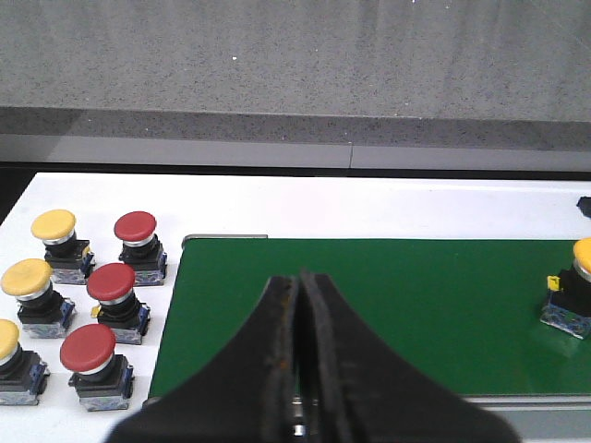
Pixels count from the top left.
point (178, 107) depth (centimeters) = 54.8
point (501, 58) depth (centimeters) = 68.1
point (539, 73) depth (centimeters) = 64.7
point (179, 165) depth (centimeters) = 60.7
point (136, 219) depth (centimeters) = 43.2
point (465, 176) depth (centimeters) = 61.1
